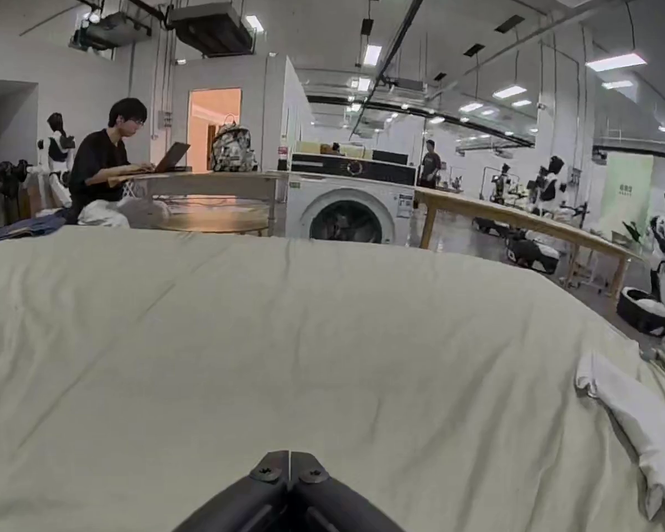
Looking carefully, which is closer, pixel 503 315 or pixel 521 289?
pixel 503 315

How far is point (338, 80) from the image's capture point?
25.528 feet

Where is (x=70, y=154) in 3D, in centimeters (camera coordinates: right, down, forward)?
(-305.2, -151.1, 279.4)

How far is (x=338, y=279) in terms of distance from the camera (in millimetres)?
626

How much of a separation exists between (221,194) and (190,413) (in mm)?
1527

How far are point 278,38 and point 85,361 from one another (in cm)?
948.6

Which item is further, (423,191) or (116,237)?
(423,191)

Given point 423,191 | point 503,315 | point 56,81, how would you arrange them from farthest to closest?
point 56,81, point 423,191, point 503,315

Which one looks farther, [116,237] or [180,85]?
[180,85]

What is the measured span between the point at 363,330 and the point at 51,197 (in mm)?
5501

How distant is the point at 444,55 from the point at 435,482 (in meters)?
10.040

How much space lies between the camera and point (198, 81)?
18.241 ft

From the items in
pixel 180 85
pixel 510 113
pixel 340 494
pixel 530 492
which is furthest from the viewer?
pixel 510 113

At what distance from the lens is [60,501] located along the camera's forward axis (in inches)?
5.09

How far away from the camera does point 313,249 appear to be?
821mm

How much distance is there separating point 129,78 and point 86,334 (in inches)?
268.16

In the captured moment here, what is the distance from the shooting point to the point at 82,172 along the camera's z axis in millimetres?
1421

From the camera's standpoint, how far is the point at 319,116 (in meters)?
8.146

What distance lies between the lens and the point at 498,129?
7406 mm

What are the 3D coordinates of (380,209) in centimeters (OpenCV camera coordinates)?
(23.1, -27.2, 148.8)

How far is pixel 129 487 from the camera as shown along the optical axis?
0.165 m

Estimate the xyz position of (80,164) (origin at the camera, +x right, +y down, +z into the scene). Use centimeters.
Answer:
(-144.1, -67.4, 141.9)

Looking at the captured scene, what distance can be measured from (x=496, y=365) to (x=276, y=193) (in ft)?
4.705
